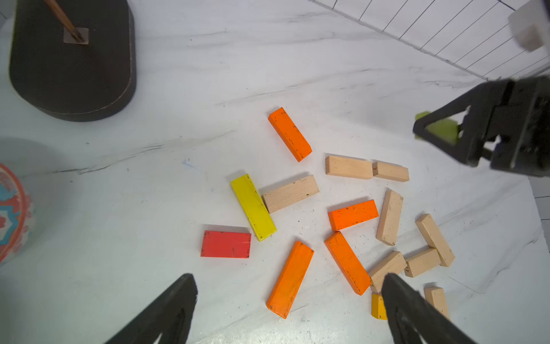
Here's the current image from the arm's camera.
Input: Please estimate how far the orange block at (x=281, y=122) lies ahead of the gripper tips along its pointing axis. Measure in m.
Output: 0.26 m
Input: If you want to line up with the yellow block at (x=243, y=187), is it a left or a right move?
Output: left
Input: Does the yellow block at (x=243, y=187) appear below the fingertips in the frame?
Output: nope
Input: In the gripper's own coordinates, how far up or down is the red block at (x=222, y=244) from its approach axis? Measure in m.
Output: down: 0.10 m
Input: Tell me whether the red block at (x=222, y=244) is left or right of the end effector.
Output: left
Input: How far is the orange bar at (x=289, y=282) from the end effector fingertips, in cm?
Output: 19 cm
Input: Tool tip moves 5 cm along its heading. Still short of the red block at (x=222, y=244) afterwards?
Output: yep
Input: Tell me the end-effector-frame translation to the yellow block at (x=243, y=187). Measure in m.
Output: left: 0.06 m; down: 0.06 m; forward: 0.18 m
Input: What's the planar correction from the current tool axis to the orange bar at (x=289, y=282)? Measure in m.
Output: right: 0.01 m; down: 0.16 m
